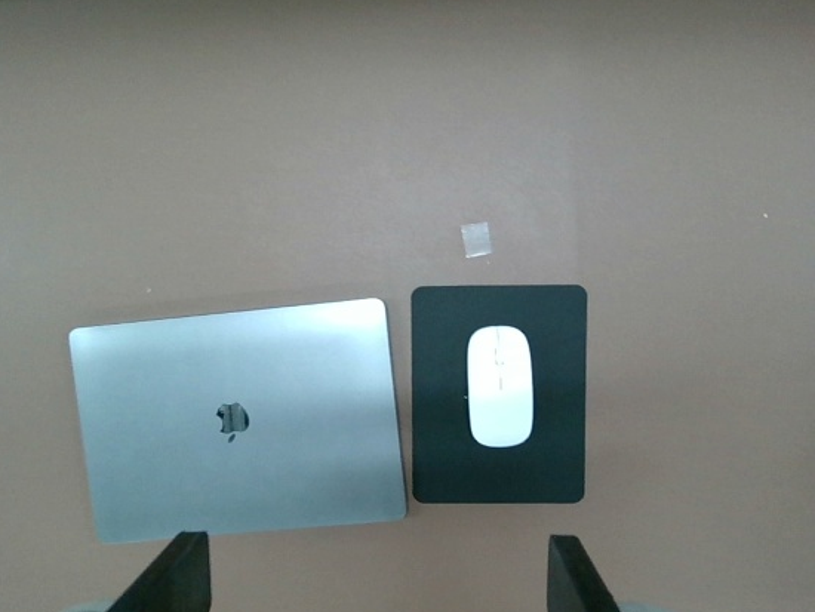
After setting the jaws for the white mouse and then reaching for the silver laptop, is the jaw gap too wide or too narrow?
too narrow

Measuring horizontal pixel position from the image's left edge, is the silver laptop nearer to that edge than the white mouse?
yes

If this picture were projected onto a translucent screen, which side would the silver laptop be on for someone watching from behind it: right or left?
right

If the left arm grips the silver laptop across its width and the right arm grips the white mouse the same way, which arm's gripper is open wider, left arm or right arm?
left arm

